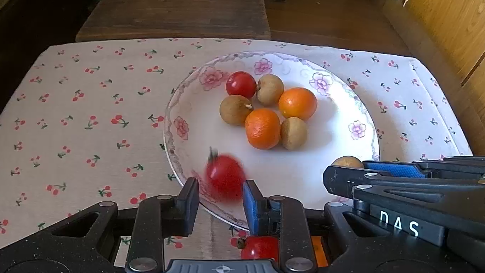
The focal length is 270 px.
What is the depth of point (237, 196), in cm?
19.0
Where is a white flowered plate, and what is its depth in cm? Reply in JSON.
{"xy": [340, 129], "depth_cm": 24.1}
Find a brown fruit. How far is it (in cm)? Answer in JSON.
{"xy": [236, 108], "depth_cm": 23.1}
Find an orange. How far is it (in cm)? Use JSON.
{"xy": [261, 122], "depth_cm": 21.4}
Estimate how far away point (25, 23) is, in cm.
31.1
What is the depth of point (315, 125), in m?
0.248
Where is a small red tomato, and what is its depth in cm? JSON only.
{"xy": [242, 84], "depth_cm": 24.7}
